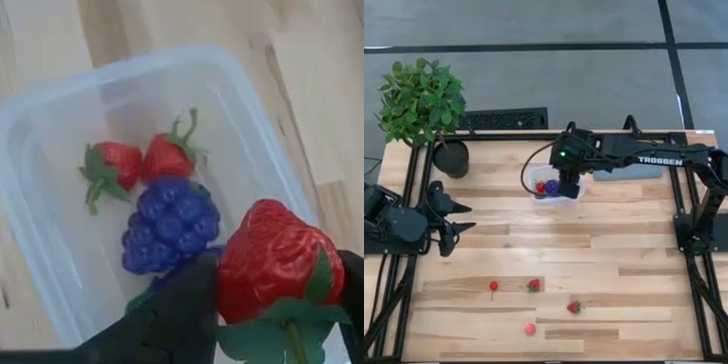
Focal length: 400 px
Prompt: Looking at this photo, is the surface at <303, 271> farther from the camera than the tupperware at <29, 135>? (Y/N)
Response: N.

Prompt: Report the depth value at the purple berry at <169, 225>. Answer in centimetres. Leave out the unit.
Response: 21.3

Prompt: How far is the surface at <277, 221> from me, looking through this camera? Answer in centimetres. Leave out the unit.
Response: 9.7

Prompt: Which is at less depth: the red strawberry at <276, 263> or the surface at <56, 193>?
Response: red strawberry at <276, 263>

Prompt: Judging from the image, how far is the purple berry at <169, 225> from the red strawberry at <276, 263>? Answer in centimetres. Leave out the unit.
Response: 12.9

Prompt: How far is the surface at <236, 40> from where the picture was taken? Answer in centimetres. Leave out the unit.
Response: 29.6

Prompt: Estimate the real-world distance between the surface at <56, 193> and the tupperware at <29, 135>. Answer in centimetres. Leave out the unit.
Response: 7.7

